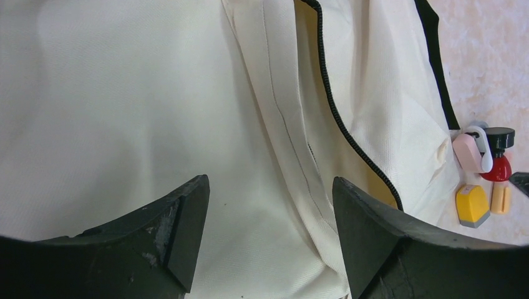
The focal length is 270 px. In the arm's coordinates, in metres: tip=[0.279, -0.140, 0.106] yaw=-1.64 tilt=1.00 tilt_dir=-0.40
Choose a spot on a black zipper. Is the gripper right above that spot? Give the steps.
Black zipper: at (359, 151)
Spot straight below the gripper: (244, 180)
Error right in the picture ≈ 0.061 m
Error up in the picture ≈ 0.019 m
Picture right, in the arm's axes = (cos(yaw), sin(yaw)) = (cos(-1.64), sin(-1.64)) = (-0.069, -0.998)
Picture up, in the arm's axes = (-sin(yaw), cos(yaw)) = (0.998, -0.069)
Move = error right · picture right + error up · picture up = 0.061 · (-0.069, -0.998) + 0.019 · (0.998, -0.069) = (0.015, -0.062) m
New position = tip + move = (0.279, -0.140) + (0.015, -0.062) = (0.294, -0.202) m
Distance to move = √(0.015² + (-0.062)²) = 0.064 m
Lined up (within 0.02 m)? 0.064 ≥ 0.02, so no
